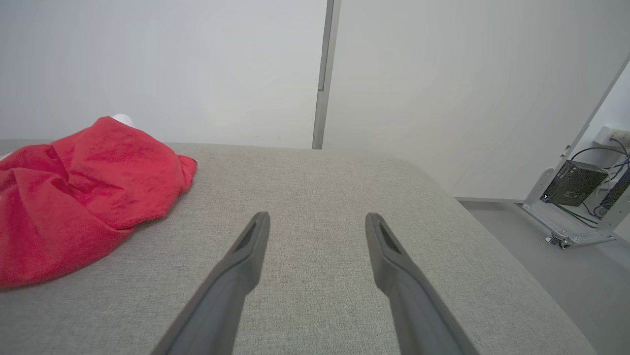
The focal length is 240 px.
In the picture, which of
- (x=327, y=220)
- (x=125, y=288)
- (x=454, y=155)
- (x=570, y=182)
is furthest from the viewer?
(x=570, y=182)

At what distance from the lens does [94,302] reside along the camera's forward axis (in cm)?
18.8

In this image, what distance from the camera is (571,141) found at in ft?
2.87

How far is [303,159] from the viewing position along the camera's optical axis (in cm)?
45.4

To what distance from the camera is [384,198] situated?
0.37 metres

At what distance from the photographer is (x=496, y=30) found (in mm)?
661

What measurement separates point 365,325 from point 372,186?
0.762 ft

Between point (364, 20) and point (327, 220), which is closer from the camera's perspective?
point (327, 220)

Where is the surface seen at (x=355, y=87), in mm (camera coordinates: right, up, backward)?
(118, 264, -719)

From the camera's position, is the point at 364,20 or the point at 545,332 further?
the point at 364,20

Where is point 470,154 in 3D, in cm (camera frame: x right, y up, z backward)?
(55.9, 8.4, -87.3)

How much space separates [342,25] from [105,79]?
1.986ft

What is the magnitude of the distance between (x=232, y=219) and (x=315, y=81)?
0.48 meters

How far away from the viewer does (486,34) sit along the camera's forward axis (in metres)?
0.67

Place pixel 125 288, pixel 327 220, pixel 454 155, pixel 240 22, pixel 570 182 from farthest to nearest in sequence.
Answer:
pixel 570 182, pixel 454 155, pixel 240 22, pixel 327 220, pixel 125 288

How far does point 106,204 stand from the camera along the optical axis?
8.80 inches

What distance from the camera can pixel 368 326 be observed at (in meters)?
0.20

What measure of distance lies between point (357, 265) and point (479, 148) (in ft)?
2.75

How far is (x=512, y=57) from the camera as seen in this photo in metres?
0.70

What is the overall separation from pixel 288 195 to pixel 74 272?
227 millimetres

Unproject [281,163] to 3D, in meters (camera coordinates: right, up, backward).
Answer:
(-0.058, 0.024, -0.424)

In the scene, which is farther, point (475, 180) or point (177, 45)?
point (475, 180)

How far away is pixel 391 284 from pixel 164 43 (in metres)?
0.70
